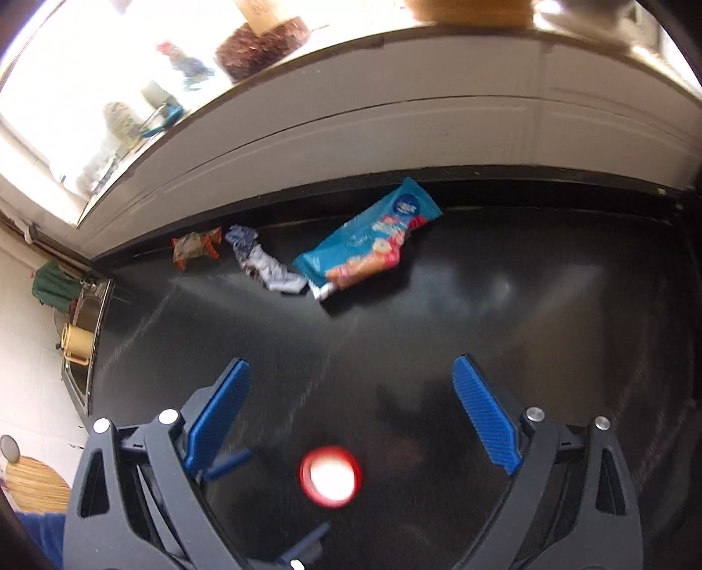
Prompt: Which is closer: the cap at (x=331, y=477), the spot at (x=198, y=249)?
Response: cap at (x=331, y=477)

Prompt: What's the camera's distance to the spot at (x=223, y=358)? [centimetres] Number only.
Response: 27.6

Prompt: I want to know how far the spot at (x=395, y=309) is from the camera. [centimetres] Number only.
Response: 23.1

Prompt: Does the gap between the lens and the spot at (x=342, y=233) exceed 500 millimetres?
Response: No

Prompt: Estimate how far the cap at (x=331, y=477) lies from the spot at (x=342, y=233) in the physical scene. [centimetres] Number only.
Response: 21.2

